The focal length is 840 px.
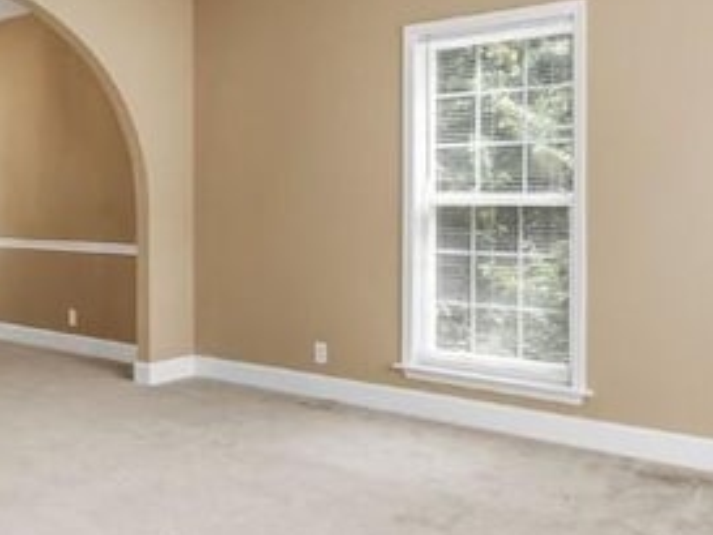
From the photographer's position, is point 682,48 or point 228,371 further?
point 228,371

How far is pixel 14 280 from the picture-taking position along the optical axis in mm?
6969

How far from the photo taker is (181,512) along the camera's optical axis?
3175 mm

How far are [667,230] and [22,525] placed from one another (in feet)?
9.38

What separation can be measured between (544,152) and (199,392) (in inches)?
96.5

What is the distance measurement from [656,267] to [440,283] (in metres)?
1.19

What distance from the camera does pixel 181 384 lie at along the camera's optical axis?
208 inches

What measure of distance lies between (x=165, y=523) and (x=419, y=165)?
7.53 ft

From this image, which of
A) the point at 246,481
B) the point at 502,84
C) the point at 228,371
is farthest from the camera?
the point at 228,371

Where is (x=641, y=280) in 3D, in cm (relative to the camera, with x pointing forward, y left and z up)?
(385, -127, -5)

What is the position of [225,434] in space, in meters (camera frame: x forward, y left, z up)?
(4.22, 0.65, -0.81)

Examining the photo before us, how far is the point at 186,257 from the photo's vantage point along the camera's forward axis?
5.52 m

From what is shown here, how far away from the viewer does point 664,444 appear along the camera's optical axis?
12.6 ft

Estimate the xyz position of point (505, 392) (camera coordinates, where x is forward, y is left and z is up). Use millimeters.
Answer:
(4289, -733, -608)

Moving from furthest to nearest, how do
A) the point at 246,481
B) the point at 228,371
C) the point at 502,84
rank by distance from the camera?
the point at 228,371, the point at 502,84, the point at 246,481

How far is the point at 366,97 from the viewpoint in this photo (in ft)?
15.3

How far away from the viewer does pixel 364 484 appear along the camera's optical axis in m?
3.52

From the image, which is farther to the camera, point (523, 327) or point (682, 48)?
point (523, 327)

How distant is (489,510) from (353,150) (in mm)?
2228

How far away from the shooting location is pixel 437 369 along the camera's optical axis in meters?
4.52

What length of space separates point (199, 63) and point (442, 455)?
119 inches

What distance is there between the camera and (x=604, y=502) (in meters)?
3.34

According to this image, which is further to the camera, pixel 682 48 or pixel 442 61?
pixel 442 61
